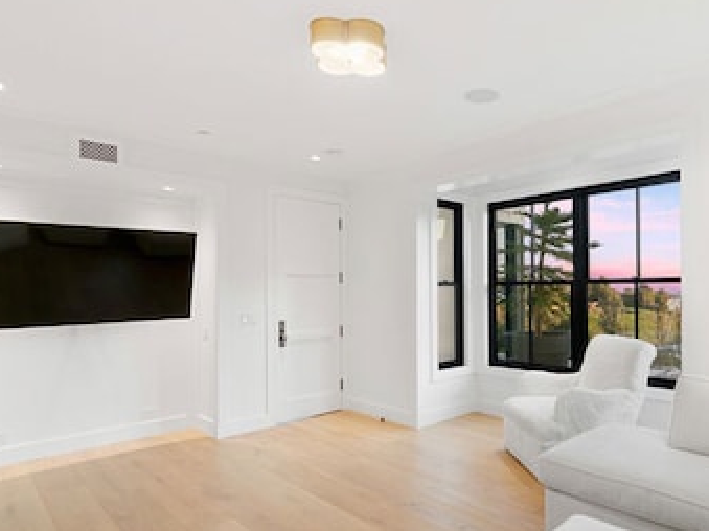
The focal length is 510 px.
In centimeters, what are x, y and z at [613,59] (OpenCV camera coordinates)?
(143, -112, 261)

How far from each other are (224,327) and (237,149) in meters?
1.54

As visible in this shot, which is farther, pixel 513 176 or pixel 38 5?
pixel 513 176

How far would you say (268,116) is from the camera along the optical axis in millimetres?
3807

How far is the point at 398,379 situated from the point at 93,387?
258 centimetres

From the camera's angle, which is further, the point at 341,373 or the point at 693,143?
the point at 341,373

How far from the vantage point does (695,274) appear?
8.95 feet

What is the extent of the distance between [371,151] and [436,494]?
9.31 ft

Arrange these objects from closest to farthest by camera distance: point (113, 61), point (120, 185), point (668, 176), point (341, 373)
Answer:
point (113, 61), point (668, 176), point (120, 185), point (341, 373)

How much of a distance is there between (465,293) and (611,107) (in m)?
2.63

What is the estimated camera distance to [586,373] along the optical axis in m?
3.52

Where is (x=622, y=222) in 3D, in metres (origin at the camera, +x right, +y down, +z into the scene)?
(2.39, -0.38, 4.18)

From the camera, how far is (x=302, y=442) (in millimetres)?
4530

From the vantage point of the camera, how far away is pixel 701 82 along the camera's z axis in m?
2.70

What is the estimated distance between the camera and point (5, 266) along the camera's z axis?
417 centimetres

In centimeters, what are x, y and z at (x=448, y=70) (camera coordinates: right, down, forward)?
(56, -110, 288)

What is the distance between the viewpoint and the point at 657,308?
389cm

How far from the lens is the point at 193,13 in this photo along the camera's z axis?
2.51 meters

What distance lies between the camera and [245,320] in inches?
194

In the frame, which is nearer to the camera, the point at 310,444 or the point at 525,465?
the point at 525,465

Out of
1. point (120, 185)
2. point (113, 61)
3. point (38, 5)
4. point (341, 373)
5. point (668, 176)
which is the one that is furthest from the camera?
point (341, 373)

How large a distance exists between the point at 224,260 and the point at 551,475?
11.1 feet

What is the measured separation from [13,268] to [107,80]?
169 centimetres
